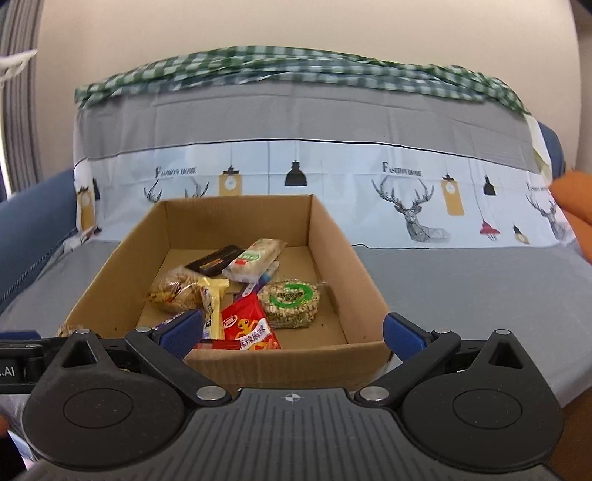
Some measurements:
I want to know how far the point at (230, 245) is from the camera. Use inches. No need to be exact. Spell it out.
nineteen inches
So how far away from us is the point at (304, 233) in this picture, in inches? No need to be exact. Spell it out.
twenty inches
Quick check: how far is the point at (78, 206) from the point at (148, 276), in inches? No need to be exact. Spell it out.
sixteen inches
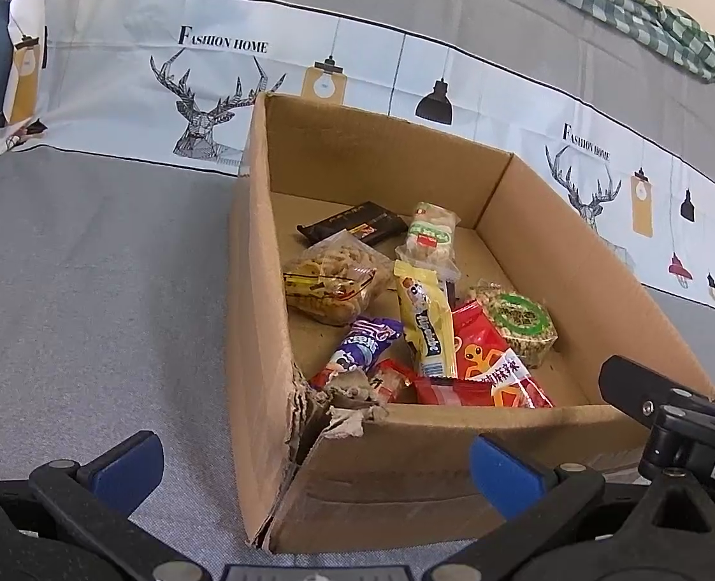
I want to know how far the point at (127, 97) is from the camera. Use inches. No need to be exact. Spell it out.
twenty-one inches
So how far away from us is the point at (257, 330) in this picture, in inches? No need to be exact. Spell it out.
eight inches
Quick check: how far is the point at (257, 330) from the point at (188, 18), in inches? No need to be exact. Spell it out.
twenty-two inches
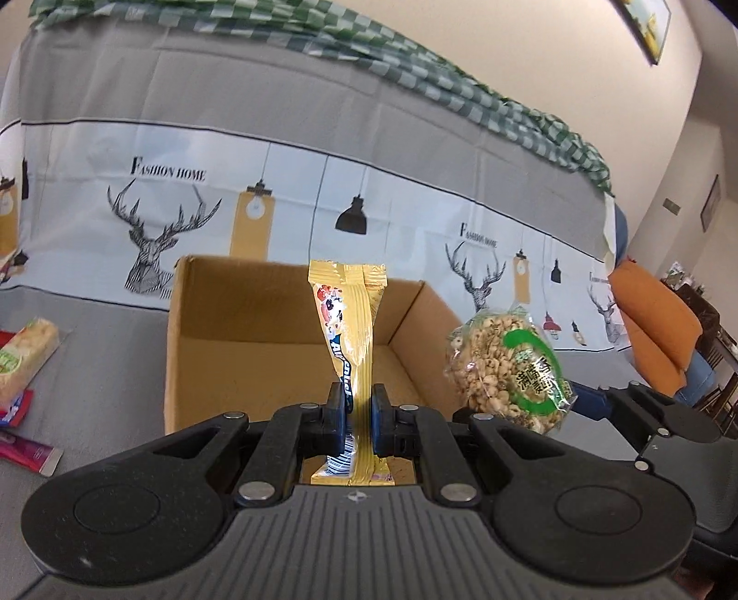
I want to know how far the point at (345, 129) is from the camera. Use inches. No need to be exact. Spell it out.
twenty-one inches
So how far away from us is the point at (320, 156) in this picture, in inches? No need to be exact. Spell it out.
twenty-one inches
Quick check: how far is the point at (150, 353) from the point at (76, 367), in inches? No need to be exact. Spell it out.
four inches
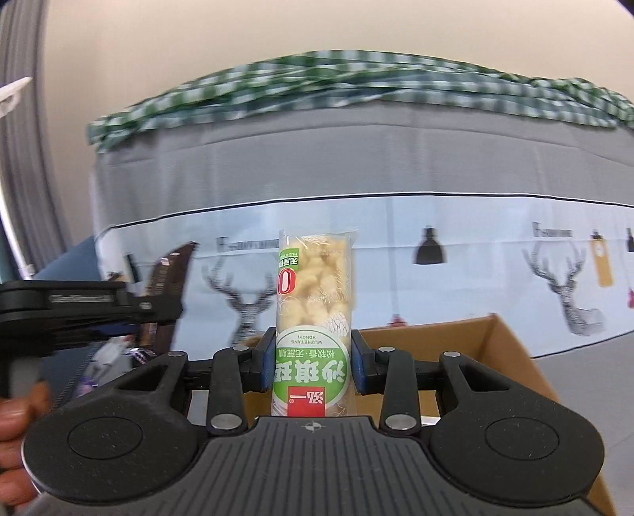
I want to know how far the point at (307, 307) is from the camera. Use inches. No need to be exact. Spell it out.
five inches
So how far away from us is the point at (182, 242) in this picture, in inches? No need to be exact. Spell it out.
twenty-one inches
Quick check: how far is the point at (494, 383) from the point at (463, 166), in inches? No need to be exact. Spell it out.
twenty inches
